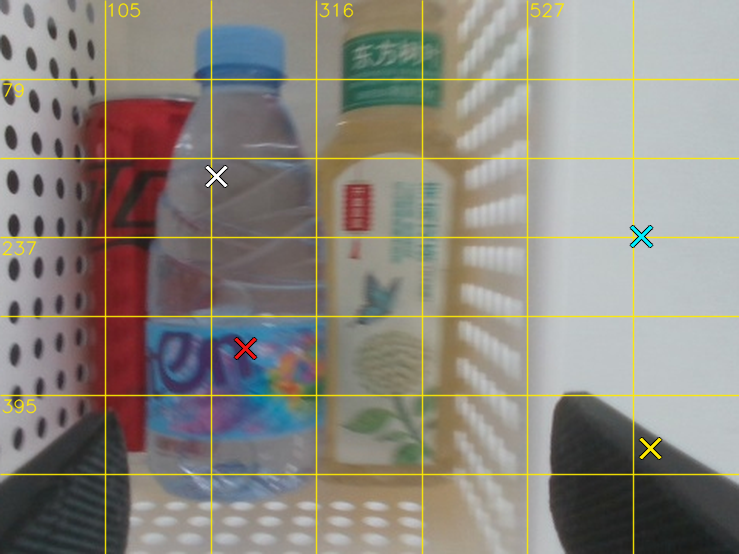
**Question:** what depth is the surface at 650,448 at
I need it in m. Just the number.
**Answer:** 0.10

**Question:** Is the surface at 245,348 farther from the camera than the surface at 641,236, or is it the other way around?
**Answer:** surface at 641,236

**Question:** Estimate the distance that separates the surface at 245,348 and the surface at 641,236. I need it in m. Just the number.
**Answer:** 0.20

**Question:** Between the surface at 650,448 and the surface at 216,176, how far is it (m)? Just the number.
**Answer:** 0.18

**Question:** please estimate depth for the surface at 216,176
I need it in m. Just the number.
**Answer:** 0.24

